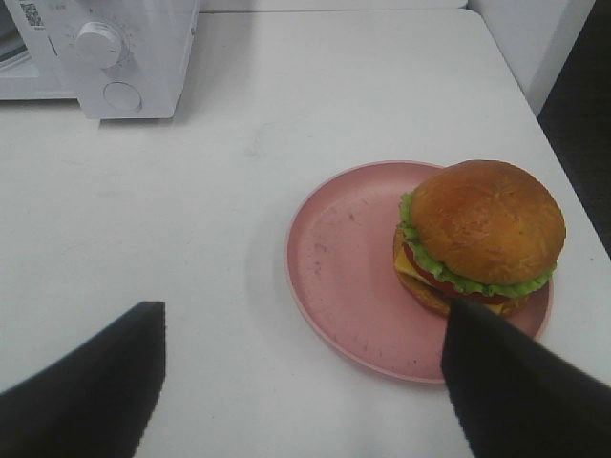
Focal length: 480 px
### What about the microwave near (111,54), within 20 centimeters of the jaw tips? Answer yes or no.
no

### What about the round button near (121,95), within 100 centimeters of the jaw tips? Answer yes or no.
yes

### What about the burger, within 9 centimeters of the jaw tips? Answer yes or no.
no

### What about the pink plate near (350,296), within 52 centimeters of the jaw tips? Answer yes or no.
yes

